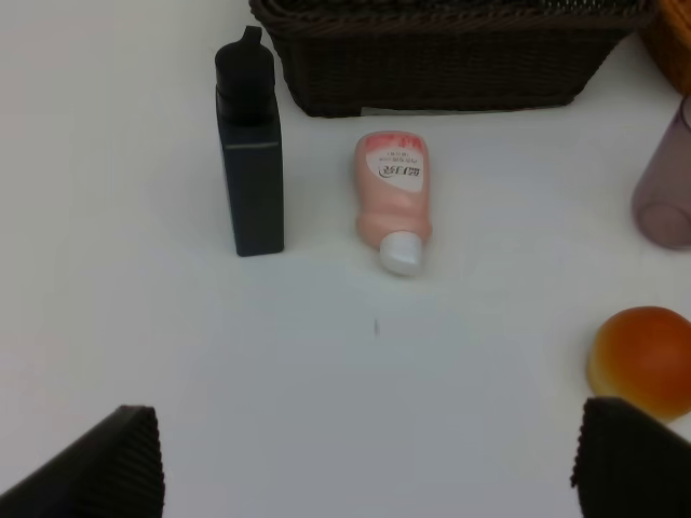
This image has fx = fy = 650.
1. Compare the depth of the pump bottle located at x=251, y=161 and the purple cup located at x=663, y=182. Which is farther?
The purple cup.
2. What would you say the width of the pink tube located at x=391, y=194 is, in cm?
4.8 cm.
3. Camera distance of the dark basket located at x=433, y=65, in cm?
49.1 cm.
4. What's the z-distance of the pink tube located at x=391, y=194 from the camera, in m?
0.447 m.
